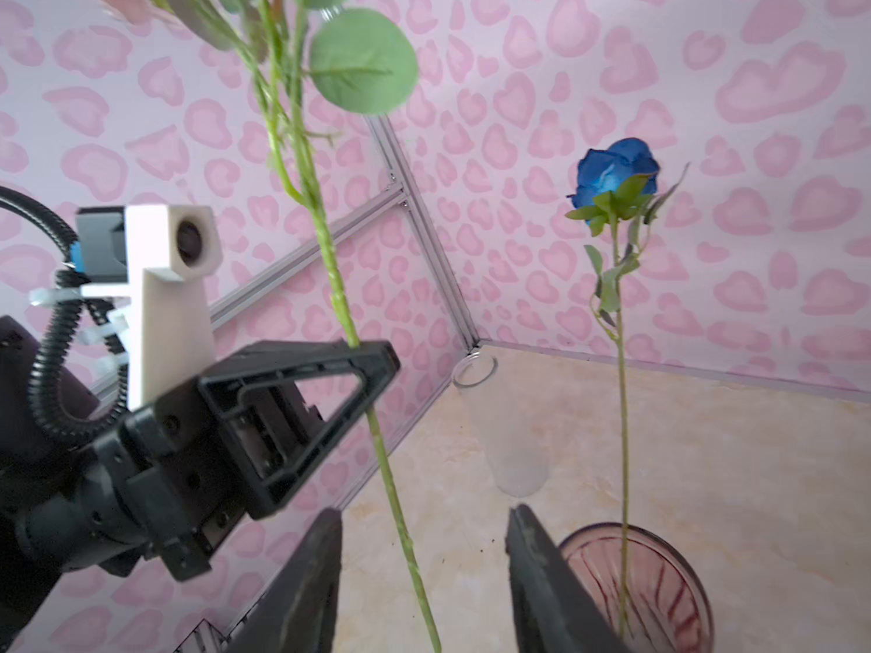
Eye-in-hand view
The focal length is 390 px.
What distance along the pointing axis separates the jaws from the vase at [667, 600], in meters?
The vase at [667, 600] is 0.083m ahead.
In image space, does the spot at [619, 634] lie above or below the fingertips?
The spot at [619, 634] appears below the fingertips in the picture.
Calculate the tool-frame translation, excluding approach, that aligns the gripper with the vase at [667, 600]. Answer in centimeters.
You'd move 16.3cm to the right and 18.8cm down.
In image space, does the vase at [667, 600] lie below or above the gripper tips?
In the photo, the vase at [667, 600] is below the gripper tips.
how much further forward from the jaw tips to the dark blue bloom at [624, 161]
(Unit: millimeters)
Around 265mm forward.
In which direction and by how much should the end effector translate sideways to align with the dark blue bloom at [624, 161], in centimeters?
16.7cm to the right, more or less.
